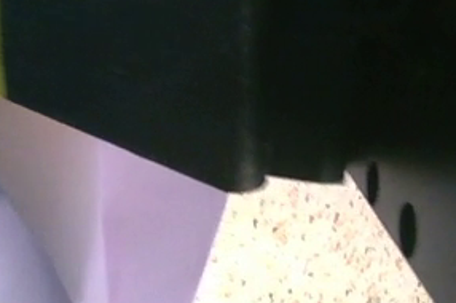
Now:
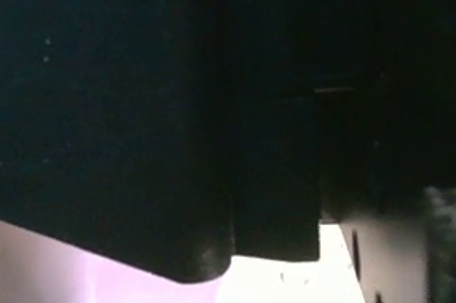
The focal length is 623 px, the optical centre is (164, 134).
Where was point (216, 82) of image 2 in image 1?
[290, 27]
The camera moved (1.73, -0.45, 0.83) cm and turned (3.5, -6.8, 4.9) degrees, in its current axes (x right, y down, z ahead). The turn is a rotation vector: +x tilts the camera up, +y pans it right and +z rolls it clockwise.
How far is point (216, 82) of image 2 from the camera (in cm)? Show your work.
In image 1: (290, 27)
Lens distortion: small
Corrected for the turn = (290, 27) rotated by (-3.5, 6.8, -4.9) degrees = (359, 49)
Shift in x = 359 - 216 = 143 px
Pixels from centre = 359 - 164 = 195 px
Depth = (focal length * move right - pixels from centre * move ahead) / shift = (623 * 1.73 - 195 * 0.83) / 143 = (1077.79 - 161.85) / 143 = 915.94 / 143 = 6.4 cm
